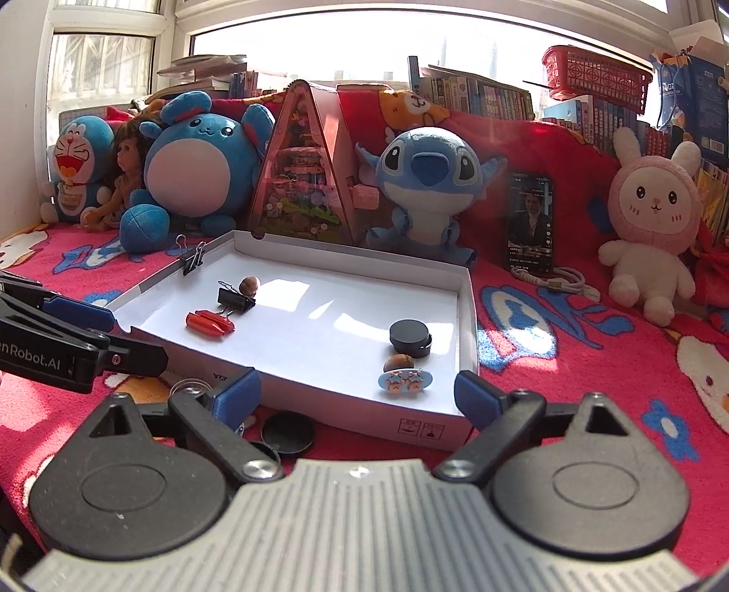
the small blue hair clip near (x=406, y=380) z distance from camera (inches): 9.2
spatial distance the small blue hair clip near (x=406, y=380) to the black round lid near (x=410, y=337) (inches): 1.8
camera-nearest of the black round lid near (x=410, y=337) and the spot at pixel (x=320, y=201): black round lid near (x=410, y=337)
extra camera distance the spot at pixel (x=295, y=20) compared to the spot at pixel (x=505, y=227) (inches): 7.0
the spot at pixel (x=222, y=276) depth from viewpoint (inches): 14.5
the spot at pixel (x=264, y=144) z distance from camera (inches): 19.0
